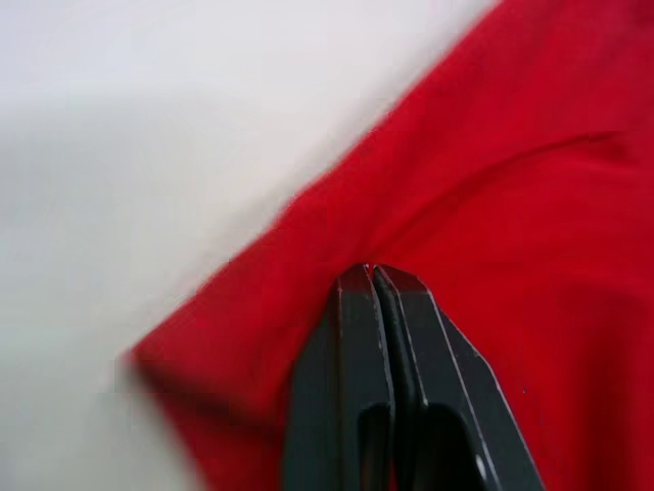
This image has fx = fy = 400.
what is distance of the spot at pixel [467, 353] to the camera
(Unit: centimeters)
Roughly 6.6 cm from the viewpoint.
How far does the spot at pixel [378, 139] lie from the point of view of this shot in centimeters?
Close to 10.0 cm.
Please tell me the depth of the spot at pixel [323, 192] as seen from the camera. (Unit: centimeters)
About 9.0 cm from the camera.
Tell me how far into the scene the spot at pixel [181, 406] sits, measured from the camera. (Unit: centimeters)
The depth is 7.2 cm.
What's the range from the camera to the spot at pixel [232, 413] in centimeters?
7.1 cm.
